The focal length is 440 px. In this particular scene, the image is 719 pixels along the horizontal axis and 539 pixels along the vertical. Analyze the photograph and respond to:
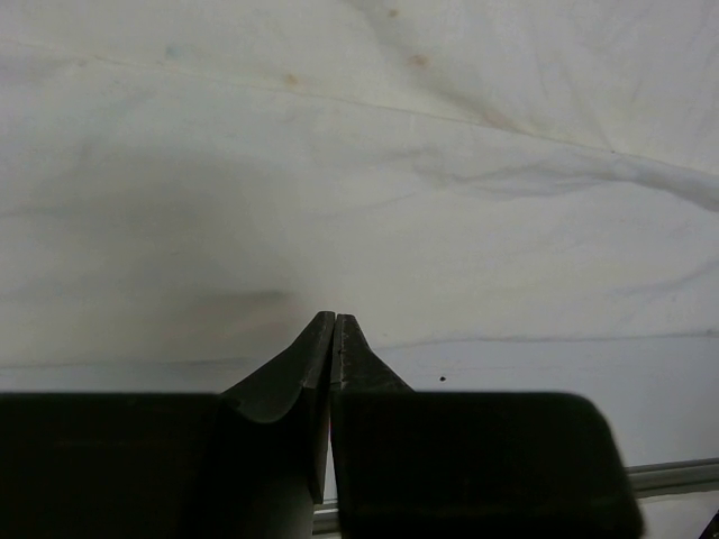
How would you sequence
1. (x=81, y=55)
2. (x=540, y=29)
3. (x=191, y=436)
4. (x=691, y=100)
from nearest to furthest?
(x=191, y=436)
(x=81, y=55)
(x=540, y=29)
(x=691, y=100)

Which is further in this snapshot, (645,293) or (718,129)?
(645,293)

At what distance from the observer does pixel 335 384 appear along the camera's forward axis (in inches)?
3.39

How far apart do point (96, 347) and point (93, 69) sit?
0.354 feet

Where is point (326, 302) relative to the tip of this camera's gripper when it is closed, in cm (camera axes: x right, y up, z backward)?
(-0.6, 0.4, -5.3)

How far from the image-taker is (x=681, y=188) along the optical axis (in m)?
0.23

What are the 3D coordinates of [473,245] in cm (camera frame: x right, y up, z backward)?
(5.8, 1.4, -21.0)

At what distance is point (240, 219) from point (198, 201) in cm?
1.7

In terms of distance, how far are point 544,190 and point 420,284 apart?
74mm

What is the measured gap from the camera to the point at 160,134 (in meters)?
0.15

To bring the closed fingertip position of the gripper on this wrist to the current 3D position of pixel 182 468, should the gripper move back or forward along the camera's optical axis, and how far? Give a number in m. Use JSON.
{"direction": "back", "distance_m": 0.118}

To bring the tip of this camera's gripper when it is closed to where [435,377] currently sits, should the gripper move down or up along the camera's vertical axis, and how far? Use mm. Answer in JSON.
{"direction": "down", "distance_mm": 40}

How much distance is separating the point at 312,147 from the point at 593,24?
0.422 ft

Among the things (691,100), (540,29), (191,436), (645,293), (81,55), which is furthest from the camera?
(645,293)

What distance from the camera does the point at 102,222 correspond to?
0.16 metres

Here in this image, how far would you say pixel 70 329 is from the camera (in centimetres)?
17.6

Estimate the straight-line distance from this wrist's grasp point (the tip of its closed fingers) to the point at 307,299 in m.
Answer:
0.05

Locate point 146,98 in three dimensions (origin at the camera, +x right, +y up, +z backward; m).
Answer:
(-0.070, 0.060, -0.150)

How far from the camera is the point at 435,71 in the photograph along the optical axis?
17.1 centimetres

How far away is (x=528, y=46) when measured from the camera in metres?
0.18

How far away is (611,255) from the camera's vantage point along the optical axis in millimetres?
238

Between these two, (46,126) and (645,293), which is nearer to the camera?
(46,126)

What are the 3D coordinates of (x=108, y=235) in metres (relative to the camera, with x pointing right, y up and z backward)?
(-0.091, 0.015, -0.165)

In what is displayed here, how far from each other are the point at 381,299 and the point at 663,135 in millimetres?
161

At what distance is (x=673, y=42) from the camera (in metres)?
0.20

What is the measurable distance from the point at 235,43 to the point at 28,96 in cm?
6.8

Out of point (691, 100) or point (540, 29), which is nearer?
point (540, 29)
